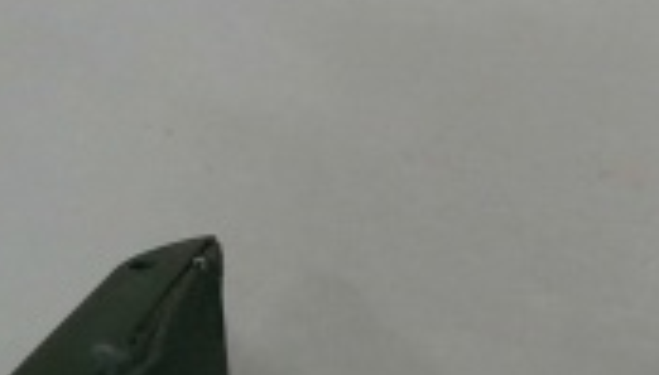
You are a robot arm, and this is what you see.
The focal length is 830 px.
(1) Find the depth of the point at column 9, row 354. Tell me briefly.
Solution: It's 13 cm away.
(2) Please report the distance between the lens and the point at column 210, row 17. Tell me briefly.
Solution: It's about 16 cm away.
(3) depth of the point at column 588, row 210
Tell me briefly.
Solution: The depth is 13 cm.
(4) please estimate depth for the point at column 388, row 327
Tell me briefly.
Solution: That's 13 cm.
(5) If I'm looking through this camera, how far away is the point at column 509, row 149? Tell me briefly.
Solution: 14 cm, roughly.
